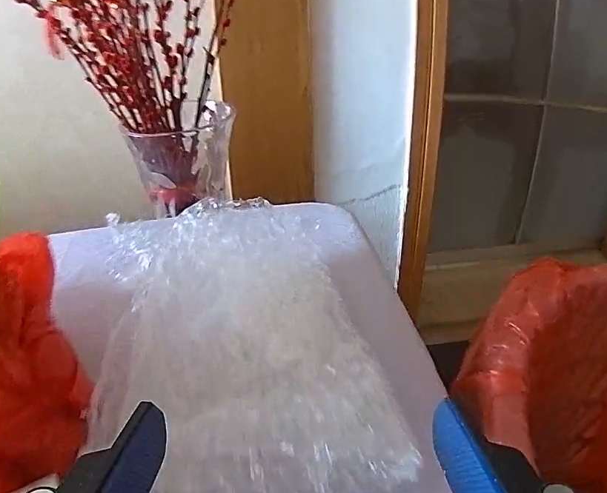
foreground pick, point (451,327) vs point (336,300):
point (336,300)
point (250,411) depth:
203 mm
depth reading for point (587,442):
320 mm
